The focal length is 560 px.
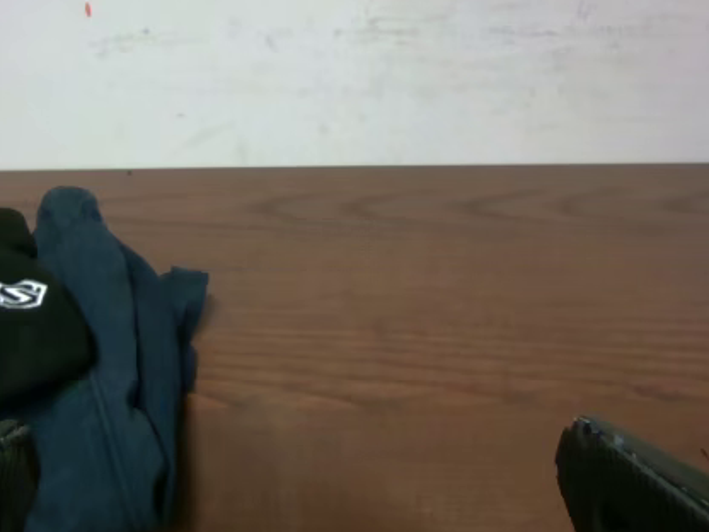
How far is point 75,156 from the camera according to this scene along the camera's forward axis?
55.8 cm

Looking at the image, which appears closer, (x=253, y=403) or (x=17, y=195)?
(x=253, y=403)

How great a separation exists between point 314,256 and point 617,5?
14.88 inches

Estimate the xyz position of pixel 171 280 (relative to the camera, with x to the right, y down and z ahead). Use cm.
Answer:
(-13.0, 1.0, 38.1)

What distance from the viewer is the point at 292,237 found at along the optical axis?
18.69 inches

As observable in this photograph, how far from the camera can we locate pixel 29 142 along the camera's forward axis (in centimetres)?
54.6

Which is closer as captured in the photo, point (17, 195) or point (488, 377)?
point (488, 377)

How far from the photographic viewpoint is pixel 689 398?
34.2 cm

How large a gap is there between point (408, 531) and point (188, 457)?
0.379 ft

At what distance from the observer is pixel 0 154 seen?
55.1 centimetres

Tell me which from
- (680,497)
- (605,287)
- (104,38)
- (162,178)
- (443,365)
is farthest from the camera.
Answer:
(162,178)

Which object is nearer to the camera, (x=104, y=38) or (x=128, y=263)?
(x=128, y=263)

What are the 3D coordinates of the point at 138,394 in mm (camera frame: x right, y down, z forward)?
(-102, 61, 253)

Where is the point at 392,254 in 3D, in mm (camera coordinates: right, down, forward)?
(30, -9, 458)

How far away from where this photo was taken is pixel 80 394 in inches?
9.56

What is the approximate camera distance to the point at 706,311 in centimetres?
41.4

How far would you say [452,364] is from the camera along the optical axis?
13.98 inches

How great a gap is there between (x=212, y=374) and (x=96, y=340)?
0.088 metres

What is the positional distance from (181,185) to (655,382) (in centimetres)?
43.6

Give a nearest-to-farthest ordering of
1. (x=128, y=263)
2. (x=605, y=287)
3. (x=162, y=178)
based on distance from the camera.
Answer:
1. (x=128, y=263)
2. (x=605, y=287)
3. (x=162, y=178)

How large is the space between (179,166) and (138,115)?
0.218 ft

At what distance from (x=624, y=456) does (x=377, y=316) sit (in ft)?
1.015

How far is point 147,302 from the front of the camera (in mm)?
303
